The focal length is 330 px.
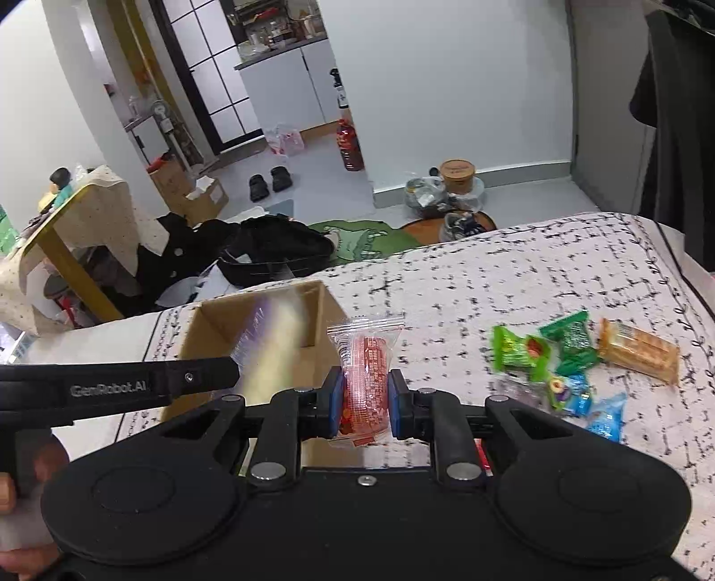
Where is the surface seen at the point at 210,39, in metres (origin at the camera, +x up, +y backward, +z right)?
(2.188, -1.989, -1.345)

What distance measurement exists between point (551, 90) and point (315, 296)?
1.321 meters

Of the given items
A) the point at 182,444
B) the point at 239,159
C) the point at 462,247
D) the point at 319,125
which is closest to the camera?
the point at 182,444

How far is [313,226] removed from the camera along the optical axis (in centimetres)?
142.9

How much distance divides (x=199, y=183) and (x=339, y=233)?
3.589 ft

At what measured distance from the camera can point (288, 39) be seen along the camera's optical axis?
181.5 centimetres

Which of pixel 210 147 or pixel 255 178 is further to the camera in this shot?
pixel 210 147

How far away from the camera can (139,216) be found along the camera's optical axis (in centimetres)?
82.7

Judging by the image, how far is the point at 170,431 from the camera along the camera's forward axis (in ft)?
0.219

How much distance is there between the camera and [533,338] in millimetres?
278

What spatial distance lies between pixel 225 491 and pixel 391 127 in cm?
134.4

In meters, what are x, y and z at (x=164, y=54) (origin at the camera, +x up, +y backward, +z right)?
(2.150, -1.975, -1.817)

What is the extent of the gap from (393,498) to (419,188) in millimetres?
1221

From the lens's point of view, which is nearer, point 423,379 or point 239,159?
point 423,379

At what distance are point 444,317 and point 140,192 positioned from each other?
169.3cm

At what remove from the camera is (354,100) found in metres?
1.118

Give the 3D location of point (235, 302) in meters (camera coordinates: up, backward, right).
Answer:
(-0.009, -0.336, -0.140)

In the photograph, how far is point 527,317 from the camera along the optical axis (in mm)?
325

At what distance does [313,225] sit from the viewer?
1.436 metres

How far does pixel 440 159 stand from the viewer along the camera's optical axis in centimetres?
128.1

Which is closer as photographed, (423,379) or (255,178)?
(423,379)

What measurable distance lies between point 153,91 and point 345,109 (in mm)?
2118

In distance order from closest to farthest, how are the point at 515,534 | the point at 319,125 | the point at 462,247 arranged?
the point at 515,534 < the point at 462,247 < the point at 319,125
